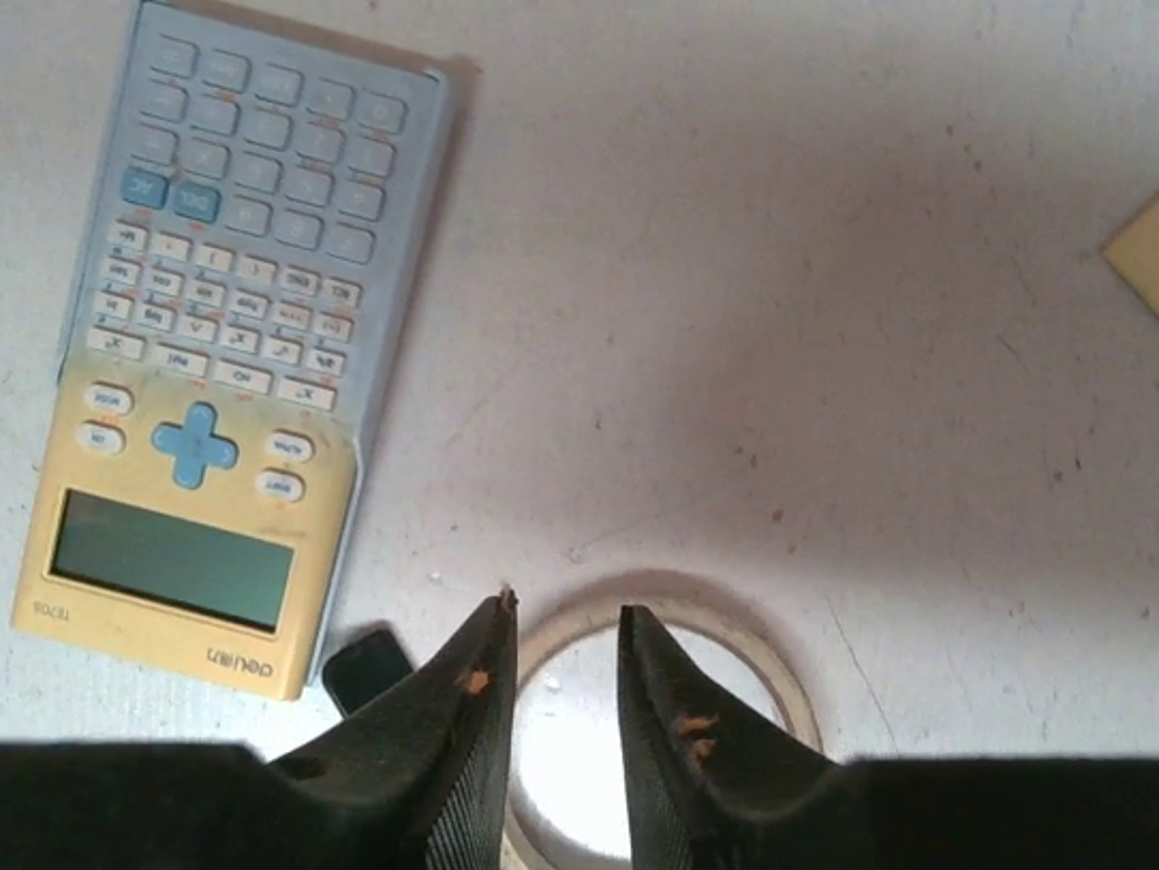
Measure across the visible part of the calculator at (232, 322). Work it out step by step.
Real size ≈ 15.8 cm
Endpoints: (150, 663), (299, 44)
Size in pixels = √((299 - 150)² + (663 - 44)²) = 637 px
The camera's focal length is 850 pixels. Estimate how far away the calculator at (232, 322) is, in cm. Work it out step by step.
Distance from the camera = focal length · real size / size in pixels = 850 · 15.8 / 637 = 21.1 cm
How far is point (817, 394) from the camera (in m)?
0.22
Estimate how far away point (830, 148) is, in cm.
21.8
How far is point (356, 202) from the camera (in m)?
0.20
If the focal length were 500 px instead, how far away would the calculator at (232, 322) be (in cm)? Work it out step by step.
Distance from the camera = focal length · real size / size in pixels = 500 · 15.8 / 637 = 12.4 cm
